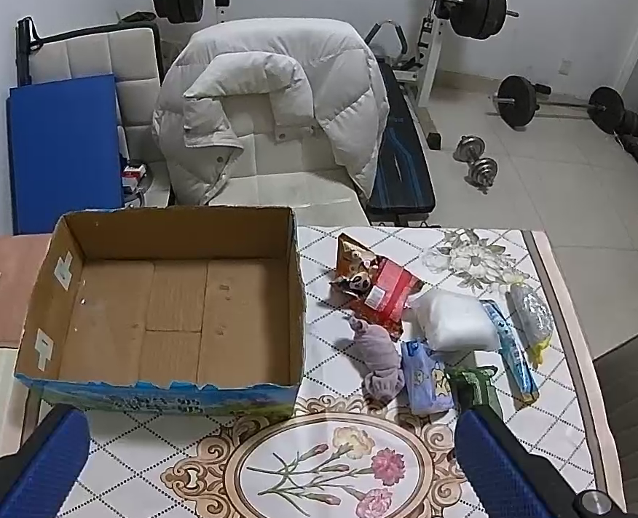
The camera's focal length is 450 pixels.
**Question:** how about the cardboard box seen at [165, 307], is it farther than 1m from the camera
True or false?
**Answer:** false

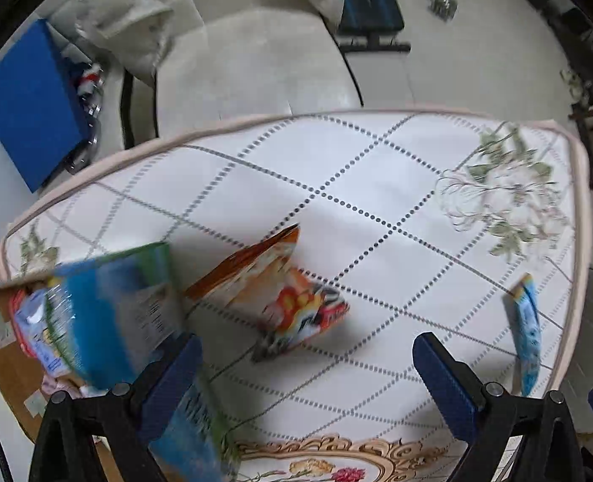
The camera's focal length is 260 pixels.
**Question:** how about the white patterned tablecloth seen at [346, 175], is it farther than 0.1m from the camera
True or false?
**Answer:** true

